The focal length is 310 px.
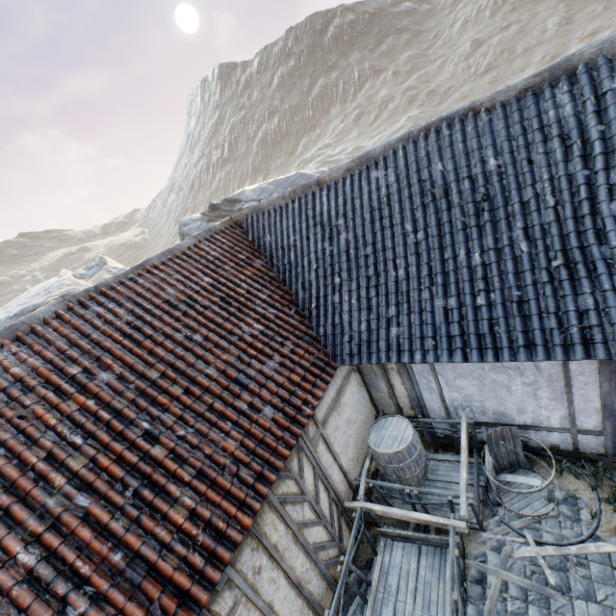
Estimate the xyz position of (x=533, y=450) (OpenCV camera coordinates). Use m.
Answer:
(4.25, 2.69, 5.79)

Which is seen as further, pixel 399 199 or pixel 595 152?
pixel 399 199

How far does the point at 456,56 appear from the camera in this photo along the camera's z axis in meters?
56.3

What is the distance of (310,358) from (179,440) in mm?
2464

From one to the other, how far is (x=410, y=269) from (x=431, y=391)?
267 centimetres

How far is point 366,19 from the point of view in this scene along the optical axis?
3091 inches

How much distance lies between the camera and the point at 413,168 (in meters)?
5.30

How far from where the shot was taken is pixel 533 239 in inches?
165

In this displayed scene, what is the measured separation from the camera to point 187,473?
12.5 feet

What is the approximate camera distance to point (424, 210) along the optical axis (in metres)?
5.15

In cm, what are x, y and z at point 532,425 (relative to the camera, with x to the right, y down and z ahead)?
(408, 214, 560)

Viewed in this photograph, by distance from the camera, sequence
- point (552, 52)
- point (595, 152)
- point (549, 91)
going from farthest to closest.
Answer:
point (552, 52), point (549, 91), point (595, 152)

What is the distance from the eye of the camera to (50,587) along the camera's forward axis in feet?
9.43

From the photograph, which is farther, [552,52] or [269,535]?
[552,52]

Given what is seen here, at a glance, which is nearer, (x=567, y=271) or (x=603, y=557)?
(x=567, y=271)

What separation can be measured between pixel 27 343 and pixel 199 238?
3806 millimetres

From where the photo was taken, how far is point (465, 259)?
4652mm

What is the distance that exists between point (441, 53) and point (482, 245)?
269 ft

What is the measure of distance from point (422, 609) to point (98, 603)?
4.33m

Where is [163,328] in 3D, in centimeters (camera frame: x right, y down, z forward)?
(-243, 35, 516)

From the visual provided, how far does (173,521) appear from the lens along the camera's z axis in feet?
11.3

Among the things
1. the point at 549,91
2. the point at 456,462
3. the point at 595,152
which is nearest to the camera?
the point at 595,152

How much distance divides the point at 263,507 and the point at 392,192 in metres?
5.38
